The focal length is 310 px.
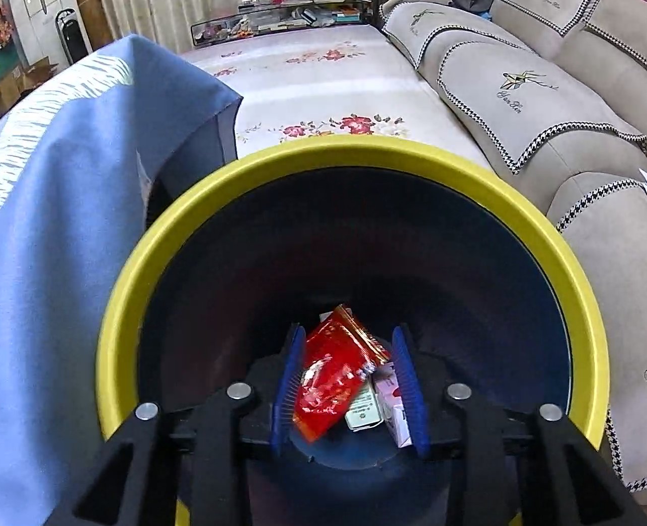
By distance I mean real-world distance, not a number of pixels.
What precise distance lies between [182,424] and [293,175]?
13.7cm

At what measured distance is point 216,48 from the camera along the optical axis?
162.4 cm

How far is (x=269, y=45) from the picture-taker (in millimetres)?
1505

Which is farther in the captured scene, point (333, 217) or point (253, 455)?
point (333, 217)

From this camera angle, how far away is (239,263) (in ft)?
0.603

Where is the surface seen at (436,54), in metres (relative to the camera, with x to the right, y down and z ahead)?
(0.413, -0.789, 0.917)

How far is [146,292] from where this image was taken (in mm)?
133

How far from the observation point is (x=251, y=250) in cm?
18.5

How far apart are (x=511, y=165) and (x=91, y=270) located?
31.75 inches

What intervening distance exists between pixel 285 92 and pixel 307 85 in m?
0.103

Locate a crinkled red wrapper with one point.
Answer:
(333, 373)

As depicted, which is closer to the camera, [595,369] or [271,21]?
[595,369]

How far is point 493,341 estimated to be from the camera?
0.542 feet

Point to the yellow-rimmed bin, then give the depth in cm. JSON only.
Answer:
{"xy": [351, 154], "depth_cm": 16.4}

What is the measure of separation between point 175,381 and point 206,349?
0.104 feet

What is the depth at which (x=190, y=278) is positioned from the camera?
6.35 inches

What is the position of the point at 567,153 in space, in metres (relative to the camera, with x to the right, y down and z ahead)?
(0.535, -0.244, 0.494)

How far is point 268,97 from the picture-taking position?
1110 mm

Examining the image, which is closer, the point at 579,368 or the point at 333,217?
the point at 579,368
